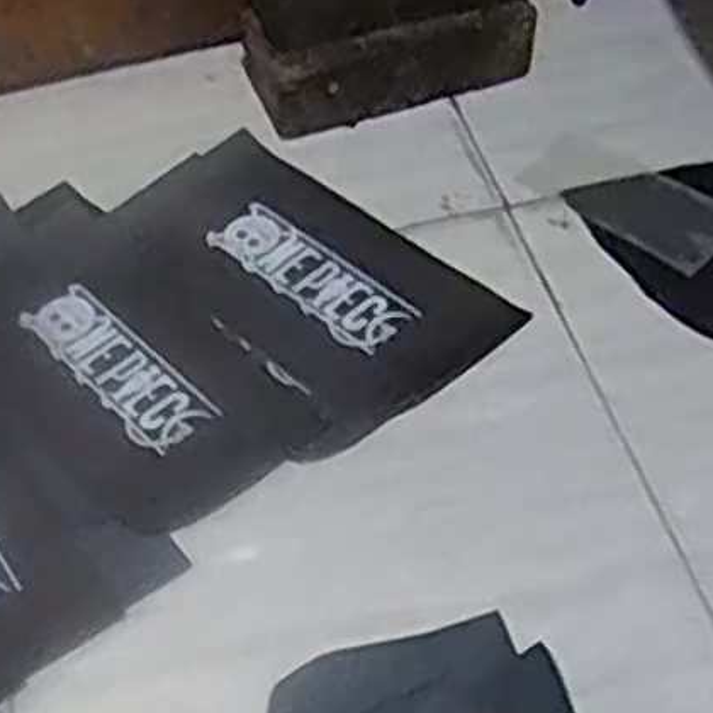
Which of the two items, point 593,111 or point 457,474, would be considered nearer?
point 457,474

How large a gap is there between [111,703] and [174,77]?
0.520 meters

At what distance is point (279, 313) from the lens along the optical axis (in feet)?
2.568

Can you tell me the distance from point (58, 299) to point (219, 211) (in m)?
0.137

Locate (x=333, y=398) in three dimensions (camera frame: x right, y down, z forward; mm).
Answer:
(-16, 28, 741)

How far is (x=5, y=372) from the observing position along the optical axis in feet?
2.441

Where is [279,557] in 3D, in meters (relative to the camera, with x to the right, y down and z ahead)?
(-0.045, 0.119, 0.657)

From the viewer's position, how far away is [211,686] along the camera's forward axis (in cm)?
61.1

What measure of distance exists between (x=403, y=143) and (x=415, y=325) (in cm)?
16.9

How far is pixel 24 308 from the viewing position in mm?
779

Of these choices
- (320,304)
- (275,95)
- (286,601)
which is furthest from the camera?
(275,95)

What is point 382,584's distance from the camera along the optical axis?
64.5cm

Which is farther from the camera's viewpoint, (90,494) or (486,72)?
(486,72)

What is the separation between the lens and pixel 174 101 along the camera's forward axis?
90.6 cm

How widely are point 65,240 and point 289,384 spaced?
0.208 m

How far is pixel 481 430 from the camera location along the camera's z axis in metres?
0.707

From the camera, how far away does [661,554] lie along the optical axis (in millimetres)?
673

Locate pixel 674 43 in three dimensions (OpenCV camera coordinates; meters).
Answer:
(0.240, -0.237, 0.948)

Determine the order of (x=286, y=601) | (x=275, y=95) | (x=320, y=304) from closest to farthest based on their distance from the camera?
1. (x=286, y=601)
2. (x=320, y=304)
3. (x=275, y=95)

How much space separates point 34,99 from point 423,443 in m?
0.452

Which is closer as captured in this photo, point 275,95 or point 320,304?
point 320,304

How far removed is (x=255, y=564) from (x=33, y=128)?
16.95 inches

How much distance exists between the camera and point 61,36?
902mm
